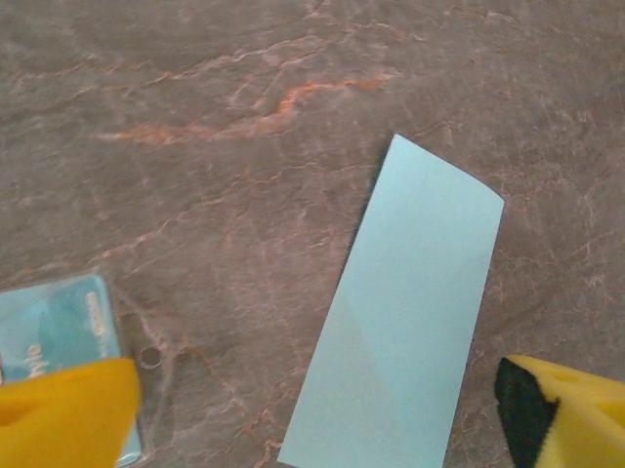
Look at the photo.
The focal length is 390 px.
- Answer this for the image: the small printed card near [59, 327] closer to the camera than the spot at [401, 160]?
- yes
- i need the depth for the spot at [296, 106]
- about 220mm
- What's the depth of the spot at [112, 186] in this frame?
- about 172mm
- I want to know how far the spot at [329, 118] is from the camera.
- about 230mm
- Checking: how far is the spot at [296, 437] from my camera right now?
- about 194mm
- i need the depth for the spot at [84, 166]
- about 168mm
